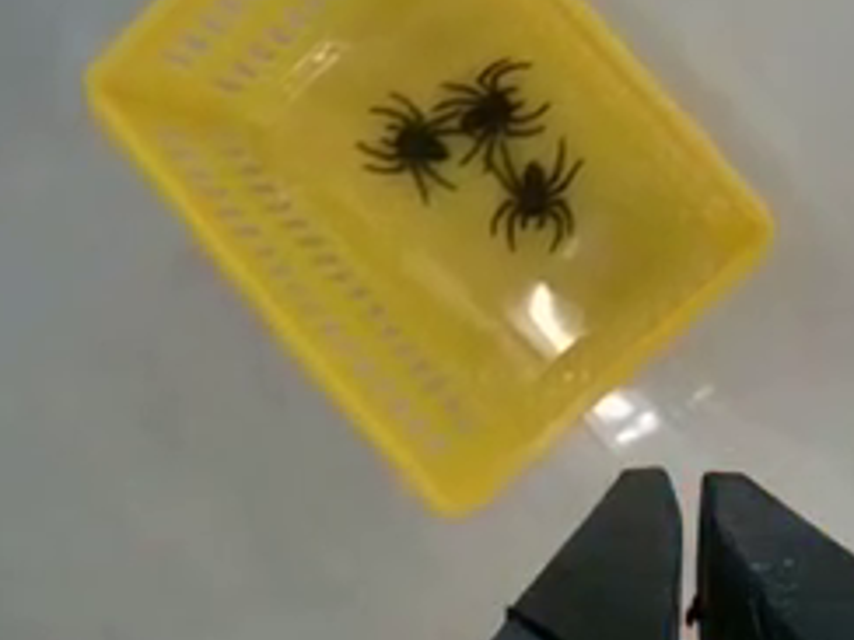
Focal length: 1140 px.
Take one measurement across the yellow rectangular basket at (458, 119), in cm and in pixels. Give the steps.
Real span ≈ 11.3 cm
Endpoints: (252, 302), (587, 5)
Apparent span = √((587 - 252)² + (302 - 5)²) = 448 px
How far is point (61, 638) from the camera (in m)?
0.372
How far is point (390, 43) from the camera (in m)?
0.338
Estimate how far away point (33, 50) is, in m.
0.358
